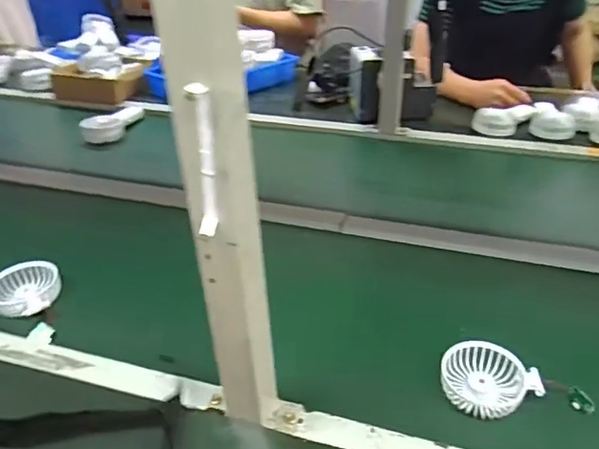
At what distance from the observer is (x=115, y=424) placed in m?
0.536

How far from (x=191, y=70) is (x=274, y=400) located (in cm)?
35.1

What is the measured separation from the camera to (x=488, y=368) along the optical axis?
587mm

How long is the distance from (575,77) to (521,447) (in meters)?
1.076

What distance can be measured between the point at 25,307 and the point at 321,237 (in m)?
0.453

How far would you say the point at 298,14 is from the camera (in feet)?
5.200

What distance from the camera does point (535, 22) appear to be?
1.332 meters

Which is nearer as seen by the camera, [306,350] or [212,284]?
[212,284]

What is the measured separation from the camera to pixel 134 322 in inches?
28.11

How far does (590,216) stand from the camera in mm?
1103

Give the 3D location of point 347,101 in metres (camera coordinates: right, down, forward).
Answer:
(0.121, -0.307, 1.303)

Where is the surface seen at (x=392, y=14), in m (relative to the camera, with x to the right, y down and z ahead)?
(0.182, -0.410, 1.018)

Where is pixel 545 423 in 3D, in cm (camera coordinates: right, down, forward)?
(44.3, 35.7, 92.7)

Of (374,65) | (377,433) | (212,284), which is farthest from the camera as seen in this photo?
(374,65)

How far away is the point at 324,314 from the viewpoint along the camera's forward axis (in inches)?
36.96

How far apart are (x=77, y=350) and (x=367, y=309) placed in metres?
0.489

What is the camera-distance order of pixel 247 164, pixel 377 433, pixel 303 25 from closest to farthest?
1. pixel 247 164
2. pixel 377 433
3. pixel 303 25

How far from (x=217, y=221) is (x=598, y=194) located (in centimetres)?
96.5

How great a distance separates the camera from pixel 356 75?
46.68 inches

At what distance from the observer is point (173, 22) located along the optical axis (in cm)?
33.6

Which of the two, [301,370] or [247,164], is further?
[301,370]

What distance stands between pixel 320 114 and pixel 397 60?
0.939 ft

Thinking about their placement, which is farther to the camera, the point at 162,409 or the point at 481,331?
the point at 481,331
